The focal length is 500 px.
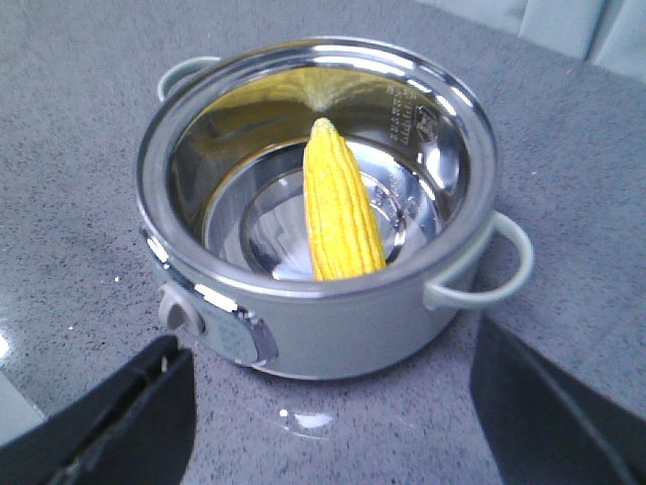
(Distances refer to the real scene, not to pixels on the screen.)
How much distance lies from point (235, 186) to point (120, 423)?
1.140ft

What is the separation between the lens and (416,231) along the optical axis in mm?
382

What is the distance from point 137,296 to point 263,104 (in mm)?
191

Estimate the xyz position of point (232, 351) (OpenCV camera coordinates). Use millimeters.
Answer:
(-55, 76, 313)

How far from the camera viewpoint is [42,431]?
76mm

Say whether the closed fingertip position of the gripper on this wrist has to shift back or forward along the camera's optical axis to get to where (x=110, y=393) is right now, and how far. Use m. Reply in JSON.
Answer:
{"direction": "back", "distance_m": 0.030}

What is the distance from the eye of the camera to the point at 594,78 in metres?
0.565

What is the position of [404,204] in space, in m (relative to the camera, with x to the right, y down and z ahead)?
(0.068, -0.021, 0.401)

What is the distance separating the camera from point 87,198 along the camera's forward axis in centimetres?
48.9

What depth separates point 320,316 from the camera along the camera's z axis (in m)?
0.270

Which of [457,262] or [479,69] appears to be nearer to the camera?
[457,262]

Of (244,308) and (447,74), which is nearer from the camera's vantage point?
(244,308)

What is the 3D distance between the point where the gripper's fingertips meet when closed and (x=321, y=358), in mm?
200

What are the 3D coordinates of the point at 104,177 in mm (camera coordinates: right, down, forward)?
(-218, -54, 506)

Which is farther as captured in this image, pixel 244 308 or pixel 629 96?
pixel 629 96

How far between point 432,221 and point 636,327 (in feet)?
0.587

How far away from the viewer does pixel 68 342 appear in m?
0.398

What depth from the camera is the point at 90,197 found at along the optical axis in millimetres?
489

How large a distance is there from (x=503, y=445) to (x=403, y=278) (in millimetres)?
166

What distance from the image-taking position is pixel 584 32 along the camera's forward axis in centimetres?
56.4

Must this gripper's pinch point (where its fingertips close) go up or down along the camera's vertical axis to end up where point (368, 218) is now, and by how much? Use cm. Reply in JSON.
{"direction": "up", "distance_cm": 4.0}

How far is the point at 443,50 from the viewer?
60.9 cm

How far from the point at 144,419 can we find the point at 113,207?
16.82 inches

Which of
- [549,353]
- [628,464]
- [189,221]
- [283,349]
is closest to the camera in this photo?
[628,464]

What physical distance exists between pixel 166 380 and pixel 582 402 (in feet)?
0.247

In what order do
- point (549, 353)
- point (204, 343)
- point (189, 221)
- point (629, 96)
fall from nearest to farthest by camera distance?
point (204, 343)
point (189, 221)
point (549, 353)
point (629, 96)

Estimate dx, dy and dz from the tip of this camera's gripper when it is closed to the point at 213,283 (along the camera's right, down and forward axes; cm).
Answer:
(-6.1, -0.3, 15.5)
